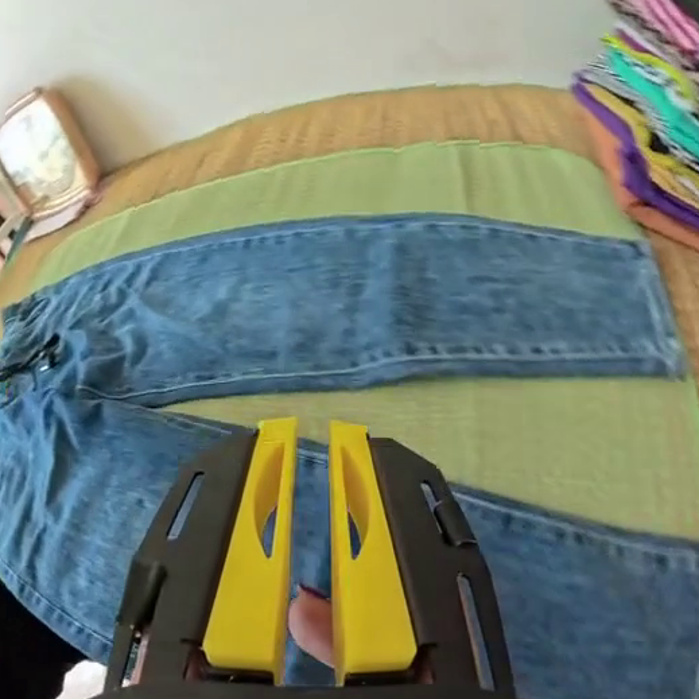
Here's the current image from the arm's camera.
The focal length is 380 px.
[request] What distance is point (x=136, y=119) from the camera at? Measure in centimetres.
[reply] 82.0 centimetres
[request] Assess if point (x=393, y=410) is at a larger distance from the camera than point (x=466, y=183). Write 1 for yes and 0 for no.
[reply] 0
[request] Say the depth of point (x=360, y=263). Measure in centimetres.
[reply] 45.1 centimetres
[request] How far away does point (x=233, y=318) sit from the point where this was shot? Measure in centimetres.
[reply] 45.0 centimetres
[request] Work out how far point (x=224, y=264) is from the camera's viewpoint. Measure in centimetres.
[reply] 52.2 centimetres
